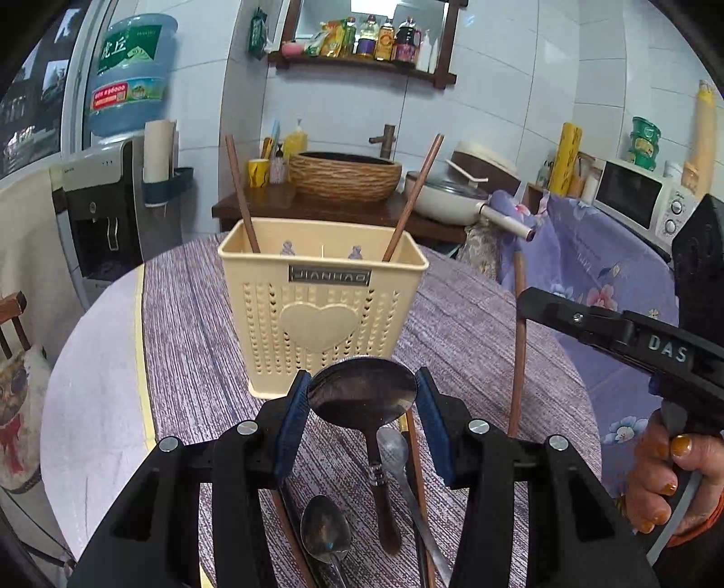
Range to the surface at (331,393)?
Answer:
111 mm
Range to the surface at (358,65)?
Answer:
796 mm
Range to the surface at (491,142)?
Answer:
1014 mm
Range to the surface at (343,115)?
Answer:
954 mm
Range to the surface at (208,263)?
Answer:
430 mm
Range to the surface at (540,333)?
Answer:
411 mm
